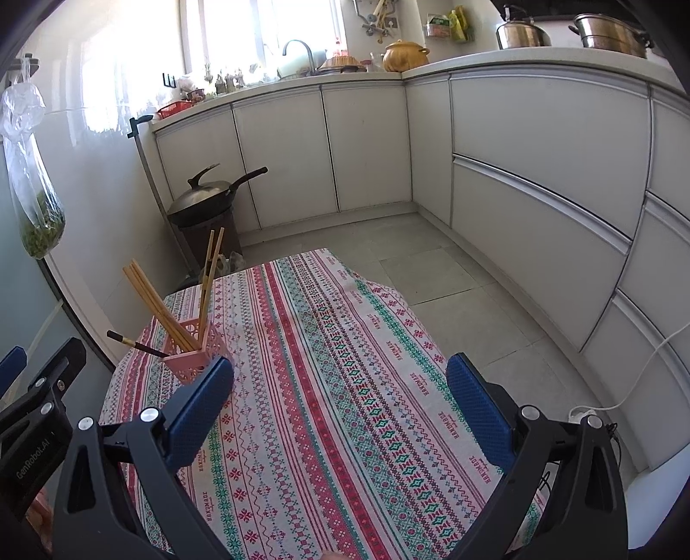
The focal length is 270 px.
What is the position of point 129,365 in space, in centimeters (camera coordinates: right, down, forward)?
(-43.6, 16.7, 40.0)

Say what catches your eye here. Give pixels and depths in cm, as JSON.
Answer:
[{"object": "holder", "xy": [197, 356], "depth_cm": 28.9}]

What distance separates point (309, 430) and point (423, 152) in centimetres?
117.3

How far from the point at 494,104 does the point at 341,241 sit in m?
0.895

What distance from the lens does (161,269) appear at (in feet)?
2.972

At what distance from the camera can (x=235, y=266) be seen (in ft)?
3.332

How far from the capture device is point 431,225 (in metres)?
1.258

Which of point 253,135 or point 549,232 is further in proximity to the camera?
point 253,135

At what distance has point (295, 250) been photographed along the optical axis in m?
1.233

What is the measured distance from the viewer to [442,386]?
12.22 inches

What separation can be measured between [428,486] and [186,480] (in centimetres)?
29.5

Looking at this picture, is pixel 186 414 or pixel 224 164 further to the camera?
pixel 224 164

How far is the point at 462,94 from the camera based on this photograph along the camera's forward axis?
648 millimetres

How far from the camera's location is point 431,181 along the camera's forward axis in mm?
1089

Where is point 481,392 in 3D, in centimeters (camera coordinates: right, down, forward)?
(4.8, 3.7, 7.6)

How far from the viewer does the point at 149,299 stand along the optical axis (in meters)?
0.304

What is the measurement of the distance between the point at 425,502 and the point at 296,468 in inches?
5.92

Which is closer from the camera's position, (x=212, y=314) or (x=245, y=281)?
(x=212, y=314)
